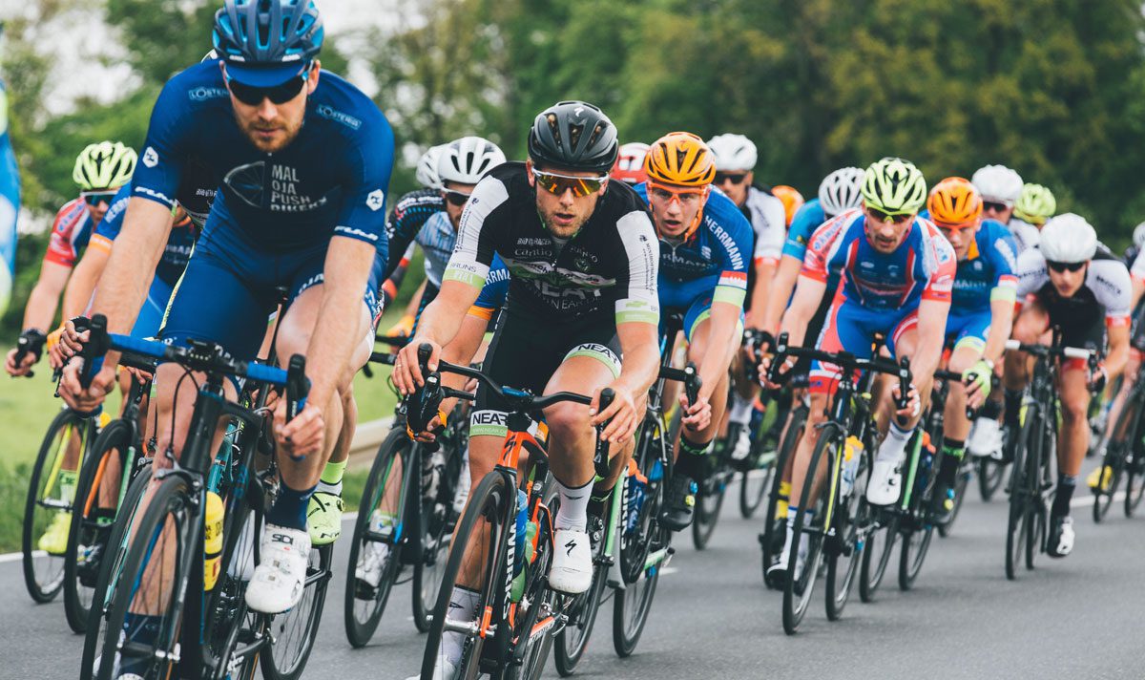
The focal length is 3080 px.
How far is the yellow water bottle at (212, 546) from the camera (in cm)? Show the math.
Opposite edges: (215, 492), (210, 590)
Physical size ≈ 29.6 cm
Size in pixels = √((215 − 210)² + (590 − 492)²) = 98 px
Depth = focal length × physical size / size in pixels = 3080 × 29.6 / 98 = 930.3 cm
